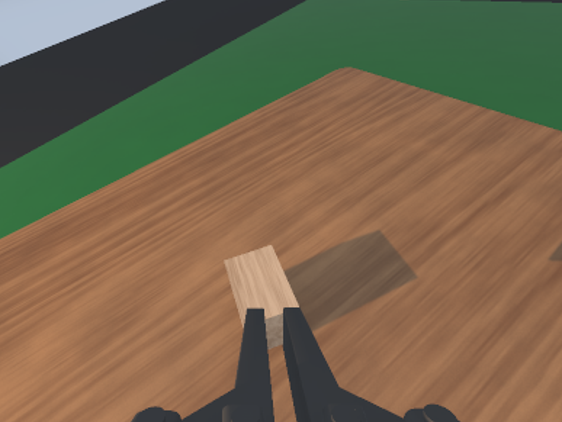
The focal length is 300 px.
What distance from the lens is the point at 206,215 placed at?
262 mm

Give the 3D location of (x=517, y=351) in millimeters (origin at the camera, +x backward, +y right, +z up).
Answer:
(-175, 128, -78)

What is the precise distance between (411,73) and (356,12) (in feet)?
0.950

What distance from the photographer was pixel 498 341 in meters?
0.178

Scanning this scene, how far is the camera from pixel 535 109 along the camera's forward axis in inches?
13.16

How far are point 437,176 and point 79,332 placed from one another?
1.018 ft

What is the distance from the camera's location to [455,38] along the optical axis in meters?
0.477

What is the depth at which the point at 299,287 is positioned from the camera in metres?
0.208

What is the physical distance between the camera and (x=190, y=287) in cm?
21.2

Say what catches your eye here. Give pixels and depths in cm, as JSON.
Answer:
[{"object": "block", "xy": [262, 289], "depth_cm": 16.1}]

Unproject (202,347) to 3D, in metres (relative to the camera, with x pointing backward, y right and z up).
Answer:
(-0.182, -0.051, -0.088)

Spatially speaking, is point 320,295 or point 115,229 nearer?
point 320,295

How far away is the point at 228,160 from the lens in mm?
315

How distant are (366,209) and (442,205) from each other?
2.26 inches

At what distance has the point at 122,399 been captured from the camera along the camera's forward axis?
16.3cm

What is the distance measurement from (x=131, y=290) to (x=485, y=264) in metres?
0.250
